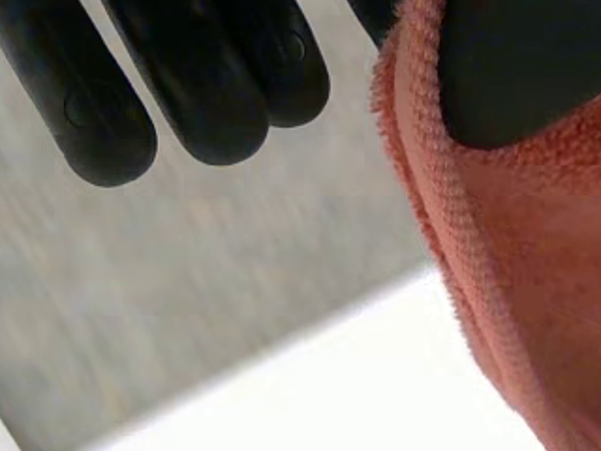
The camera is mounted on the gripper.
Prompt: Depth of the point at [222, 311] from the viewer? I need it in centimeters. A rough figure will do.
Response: 70 centimeters.

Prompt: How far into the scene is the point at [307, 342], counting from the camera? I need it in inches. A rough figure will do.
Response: 27 inches.

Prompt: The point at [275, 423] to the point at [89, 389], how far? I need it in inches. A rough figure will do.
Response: 9 inches.

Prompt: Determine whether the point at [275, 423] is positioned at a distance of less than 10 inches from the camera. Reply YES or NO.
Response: NO.

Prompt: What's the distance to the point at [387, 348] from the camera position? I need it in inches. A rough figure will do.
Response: 24 inches.

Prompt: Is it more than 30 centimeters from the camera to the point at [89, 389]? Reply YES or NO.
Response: YES.

